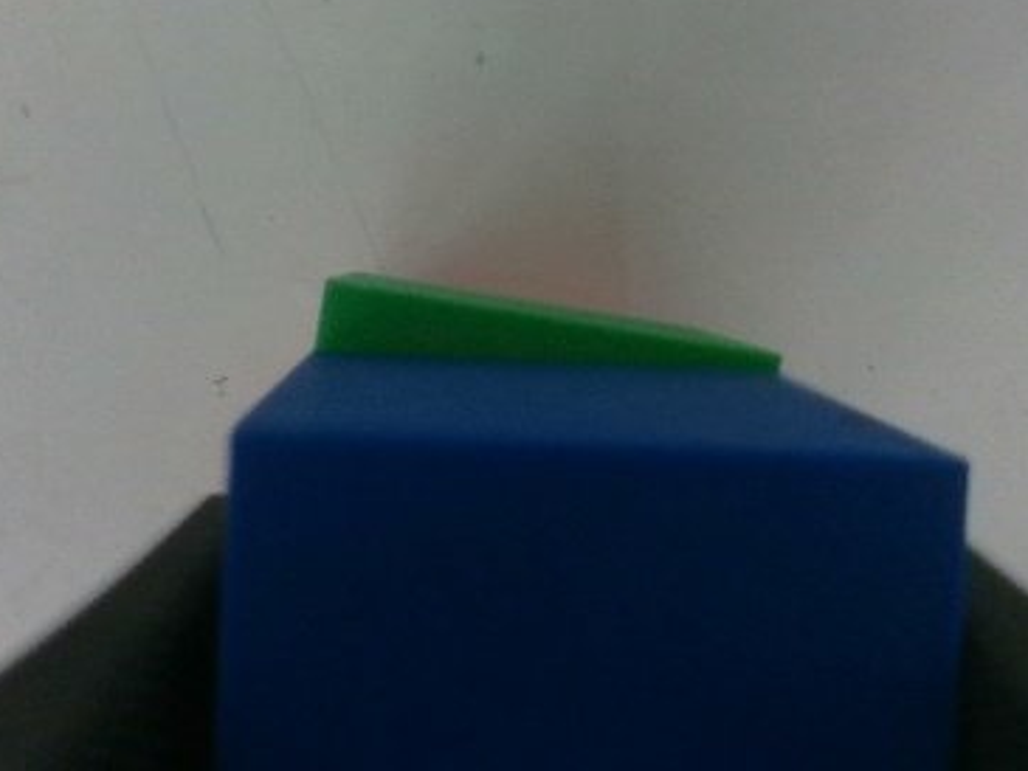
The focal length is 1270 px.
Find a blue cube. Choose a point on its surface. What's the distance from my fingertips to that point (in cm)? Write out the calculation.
Where the fingertips would meet: at (536, 614), depth ≈ 11.9 cm
Blue cube: at (584, 564), depth ≈ 9.4 cm
Forward = object depth − fingertip depth = 9.4 − 11.9 = -2.5 cm
Right of the fingertips ≈ 0.2 cm
Down from the fingertips ≈ -1.0 cm
Total distance = √(forward² + right² + down²) = √((-2.5)² + 0.2² + (-1.0)²) = 2.7 cm
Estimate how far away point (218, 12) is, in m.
0.227
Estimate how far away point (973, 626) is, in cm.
9.3
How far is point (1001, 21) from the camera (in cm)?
23.9
